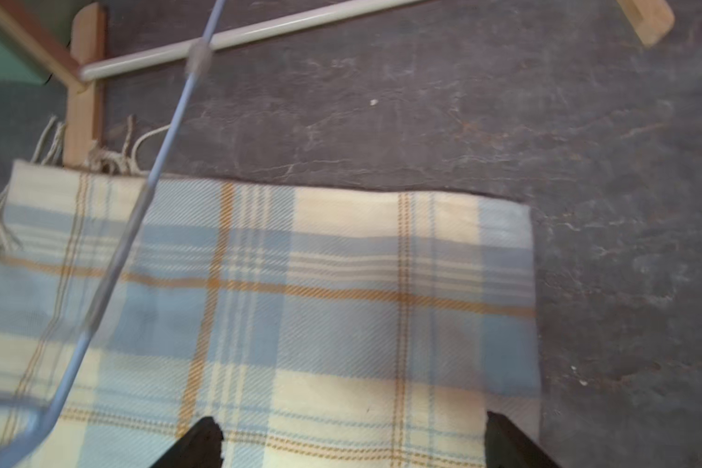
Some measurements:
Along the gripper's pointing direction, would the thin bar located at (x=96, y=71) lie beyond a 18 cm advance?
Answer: Yes.
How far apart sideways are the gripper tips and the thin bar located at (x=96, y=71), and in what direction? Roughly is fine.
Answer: Should be 27 cm to the left.
